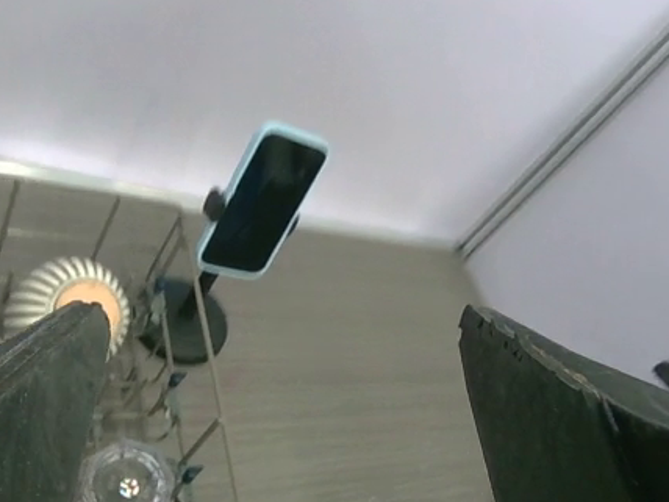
Please tell me the depth of the spot at pixel <294, 357> as seen from the camera. I need it in centimetres.
75.8
Please tell me the depth of the spot at pixel <499, 249> as seen from the camera. I need it in centimetres.
111.4
Please tell me the depth of the spot at pixel <518, 462> as seen from the camera. I need it in centimetres.
11.7
Please tell me the depth of the spot at pixel <91, 294> as seen from the camera. I need it in centimetres.
50.2
Please tell me the depth of the spot at pixel <102, 293> as seen from the camera. I need it in centimetres.
51.5
Please tell me the depth of the spot at pixel <191, 329> as seen from the camera. I need it in centimetres.
67.9
distance from the spot at pixel <191, 329> to the spot at pixel <518, 462> (centimetres)?
59.7
